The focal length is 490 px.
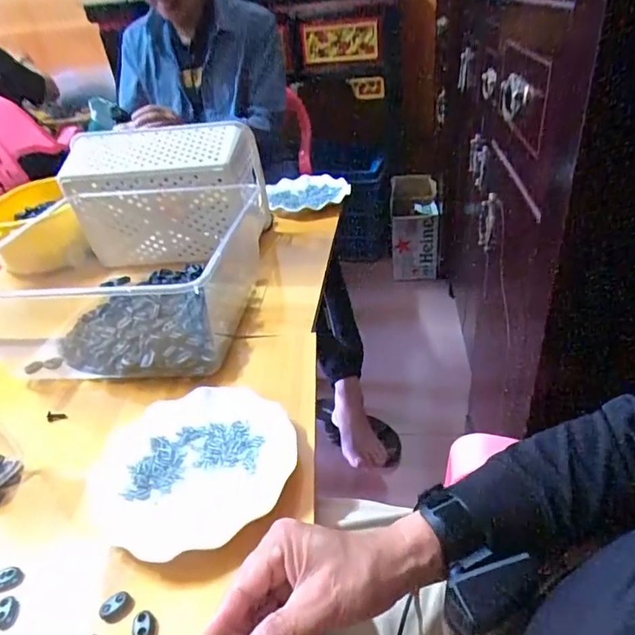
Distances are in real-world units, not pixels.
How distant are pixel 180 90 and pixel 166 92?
0.039 m

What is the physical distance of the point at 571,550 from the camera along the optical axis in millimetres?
324

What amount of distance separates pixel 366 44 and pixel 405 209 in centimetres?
50.8

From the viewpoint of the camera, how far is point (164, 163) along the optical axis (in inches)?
29.32

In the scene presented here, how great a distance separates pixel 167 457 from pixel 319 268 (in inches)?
17.11

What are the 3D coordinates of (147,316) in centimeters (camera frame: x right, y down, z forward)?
(-21.4, 0.0, 62.7)

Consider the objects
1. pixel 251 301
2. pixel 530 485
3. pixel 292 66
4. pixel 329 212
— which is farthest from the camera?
pixel 292 66

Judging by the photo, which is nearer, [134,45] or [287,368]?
[287,368]

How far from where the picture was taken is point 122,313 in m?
0.661

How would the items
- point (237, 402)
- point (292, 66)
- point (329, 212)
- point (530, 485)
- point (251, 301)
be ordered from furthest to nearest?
point (292, 66) > point (329, 212) > point (251, 301) > point (237, 402) > point (530, 485)

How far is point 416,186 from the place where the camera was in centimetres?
159.8

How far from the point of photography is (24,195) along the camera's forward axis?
2.926 ft

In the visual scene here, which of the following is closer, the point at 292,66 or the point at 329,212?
the point at 329,212

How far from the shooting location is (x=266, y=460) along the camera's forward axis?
461 mm

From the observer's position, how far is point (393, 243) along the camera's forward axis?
5.371 feet

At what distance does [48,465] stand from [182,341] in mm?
233

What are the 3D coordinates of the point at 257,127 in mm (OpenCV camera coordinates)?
(-164, -522, 1370)

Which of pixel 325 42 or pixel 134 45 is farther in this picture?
pixel 325 42

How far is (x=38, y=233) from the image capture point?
79.6cm

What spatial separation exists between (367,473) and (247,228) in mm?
575

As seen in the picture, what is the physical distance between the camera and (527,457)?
0.373m

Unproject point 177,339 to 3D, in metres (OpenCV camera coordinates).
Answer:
(-0.165, 0.027, 0.582)

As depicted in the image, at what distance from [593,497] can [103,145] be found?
0.799m
